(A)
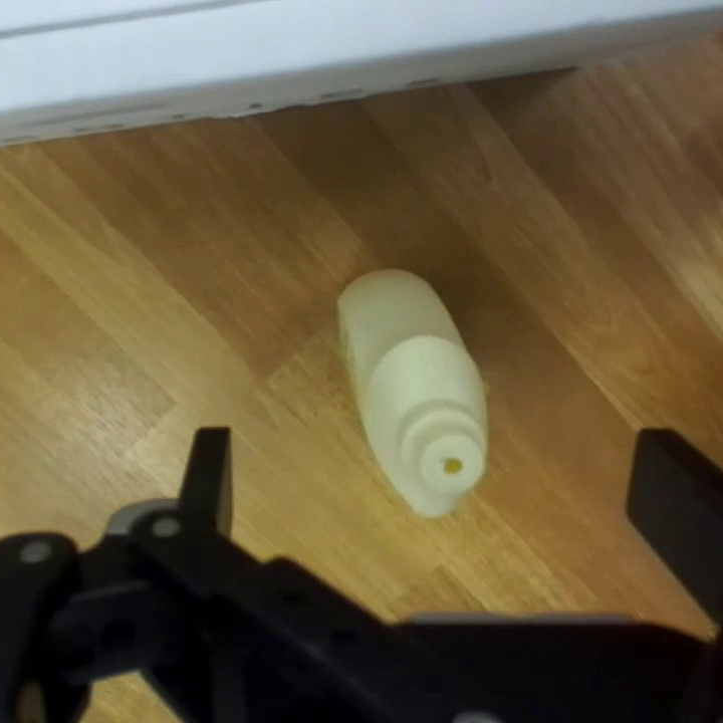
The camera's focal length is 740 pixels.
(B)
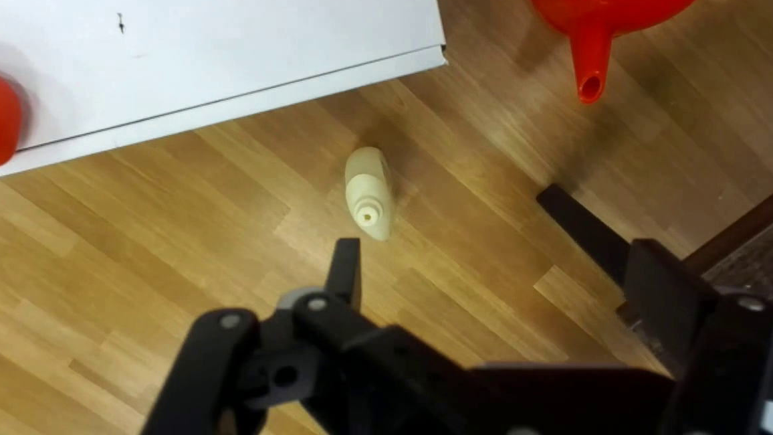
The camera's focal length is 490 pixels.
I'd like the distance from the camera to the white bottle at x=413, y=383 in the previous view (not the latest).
6.2 in
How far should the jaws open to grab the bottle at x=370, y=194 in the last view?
1.2 in
